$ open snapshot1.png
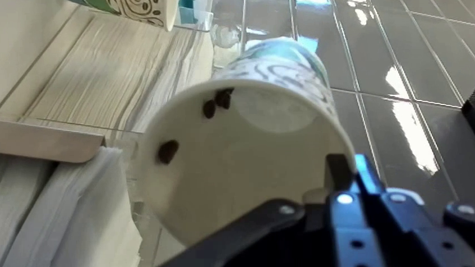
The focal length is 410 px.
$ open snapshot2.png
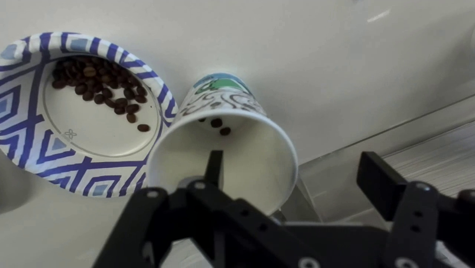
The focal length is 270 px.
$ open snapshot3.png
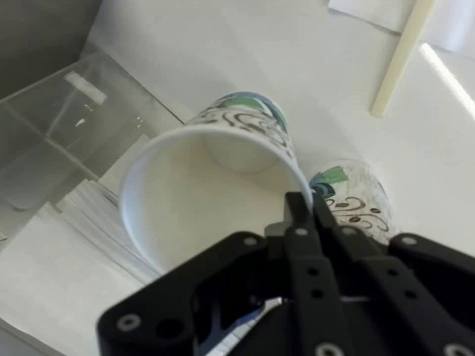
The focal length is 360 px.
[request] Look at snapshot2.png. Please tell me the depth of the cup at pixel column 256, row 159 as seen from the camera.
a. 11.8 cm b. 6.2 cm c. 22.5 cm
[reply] c
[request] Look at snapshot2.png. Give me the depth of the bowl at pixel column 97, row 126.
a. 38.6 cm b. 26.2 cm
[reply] b
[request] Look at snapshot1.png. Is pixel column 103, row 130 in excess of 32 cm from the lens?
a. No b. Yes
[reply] b
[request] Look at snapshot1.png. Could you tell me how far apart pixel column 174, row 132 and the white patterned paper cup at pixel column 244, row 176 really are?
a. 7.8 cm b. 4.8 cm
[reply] b
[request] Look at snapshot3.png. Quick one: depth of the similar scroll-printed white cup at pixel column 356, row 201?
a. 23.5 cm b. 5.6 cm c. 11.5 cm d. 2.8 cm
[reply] a
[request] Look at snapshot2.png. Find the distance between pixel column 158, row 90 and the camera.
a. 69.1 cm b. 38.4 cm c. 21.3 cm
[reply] c
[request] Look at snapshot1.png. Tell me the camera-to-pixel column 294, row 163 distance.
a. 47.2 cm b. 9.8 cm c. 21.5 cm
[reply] c
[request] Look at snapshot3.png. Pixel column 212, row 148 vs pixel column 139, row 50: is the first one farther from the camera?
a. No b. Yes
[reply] a
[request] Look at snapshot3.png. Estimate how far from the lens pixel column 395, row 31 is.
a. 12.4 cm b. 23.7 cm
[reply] b
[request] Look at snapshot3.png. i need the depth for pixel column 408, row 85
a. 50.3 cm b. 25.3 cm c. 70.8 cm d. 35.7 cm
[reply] b
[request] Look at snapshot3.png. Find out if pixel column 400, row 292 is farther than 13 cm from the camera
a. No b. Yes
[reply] a
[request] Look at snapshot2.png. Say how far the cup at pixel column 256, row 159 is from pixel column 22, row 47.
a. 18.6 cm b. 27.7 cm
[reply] a
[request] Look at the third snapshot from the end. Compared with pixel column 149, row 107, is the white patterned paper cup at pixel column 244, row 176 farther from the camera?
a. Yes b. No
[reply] b
